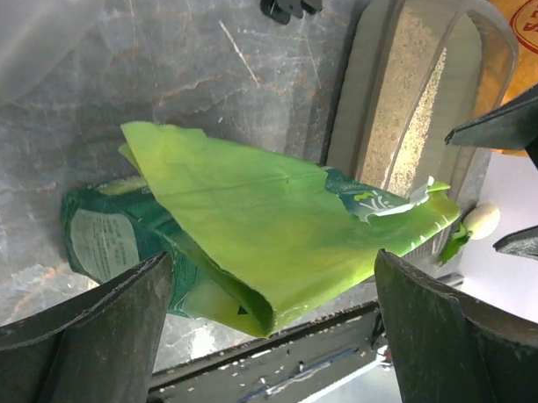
Would a coin placed midway between the translucent scoop at (1, 40) and the green pouch at (272, 229) be on the left of the green pouch at (272, 229) in the photo?
A. yes
B. no
=> A
Interpolating halfway from the green pouch at (272, 229) toward the small white vegetable at (482, 219), is the new point to the right or left of where you started?
A. left
B. right
=> B
Towing the small white vegetable at (482, 219) and the translucent scoop at (1, 40) away from the lens together, is the translucent scoop at (1, 40) the trailing one?
A. no
B. yes
=> B
If you scanned the image starting at its left edge, which would you reach last, the small white vegetable at (482, 219) or the translucent scoop at (1, 40)?
A. the small white vegetable
B. the translucent scoop
=> A
